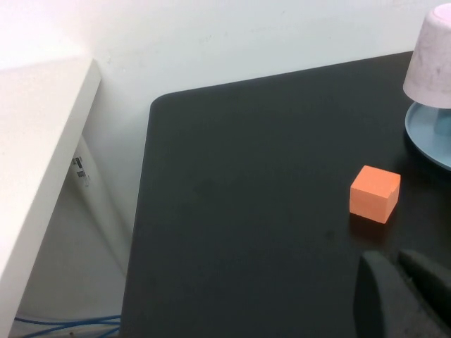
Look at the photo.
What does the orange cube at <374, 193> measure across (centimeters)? About 5.5 cm.
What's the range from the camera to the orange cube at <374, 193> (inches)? About 17.1 in.
